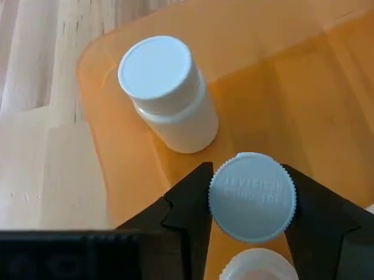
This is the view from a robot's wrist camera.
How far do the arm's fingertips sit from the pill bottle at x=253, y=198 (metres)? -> Looks like 0.028 metres.
